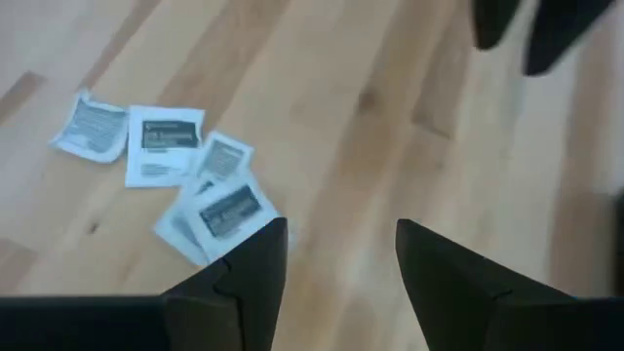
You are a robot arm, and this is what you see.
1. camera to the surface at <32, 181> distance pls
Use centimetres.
Roughly 19.8 cm.
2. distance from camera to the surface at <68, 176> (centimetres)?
Maybe 20.2 cm.
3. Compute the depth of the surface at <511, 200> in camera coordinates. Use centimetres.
Maybe 24.2 cm.
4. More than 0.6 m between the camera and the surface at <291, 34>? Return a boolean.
false
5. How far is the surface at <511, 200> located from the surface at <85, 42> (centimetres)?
Straight line: 34.2 cm.
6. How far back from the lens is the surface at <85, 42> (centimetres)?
The surface at <85, 42> sits about 23.0 cm away.
